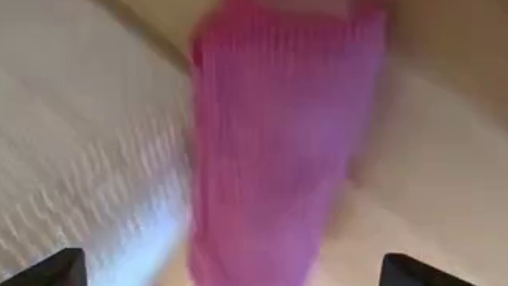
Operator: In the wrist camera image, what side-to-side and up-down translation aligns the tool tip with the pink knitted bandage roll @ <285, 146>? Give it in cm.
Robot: Right: 1.3cm, up: 2.0cm
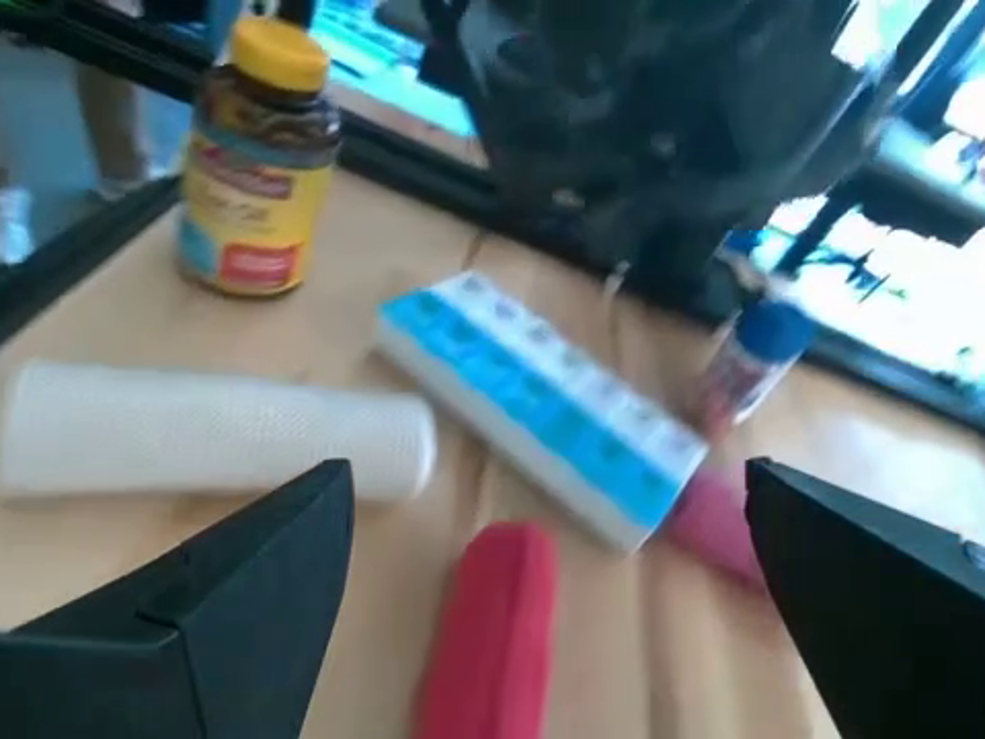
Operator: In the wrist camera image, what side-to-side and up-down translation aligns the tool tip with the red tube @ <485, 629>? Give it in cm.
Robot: Left: 1.6cm, down: 11.7cm
